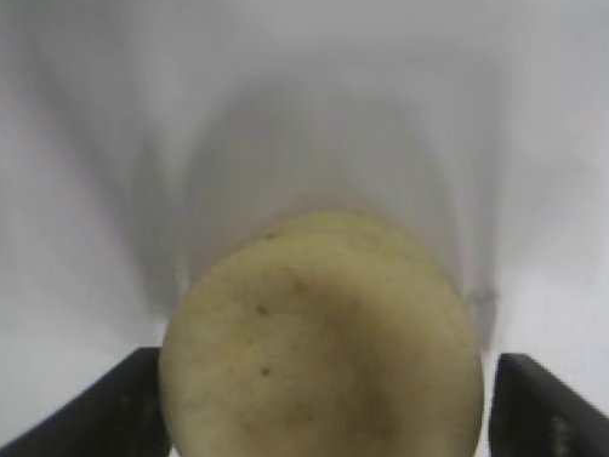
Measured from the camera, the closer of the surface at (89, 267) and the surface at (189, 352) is the surface at (189, 352).
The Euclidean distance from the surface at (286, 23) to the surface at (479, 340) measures 8.0 centimeters.
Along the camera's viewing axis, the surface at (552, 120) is 11.8 centimeters out.
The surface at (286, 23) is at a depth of 11.5 centimeters.
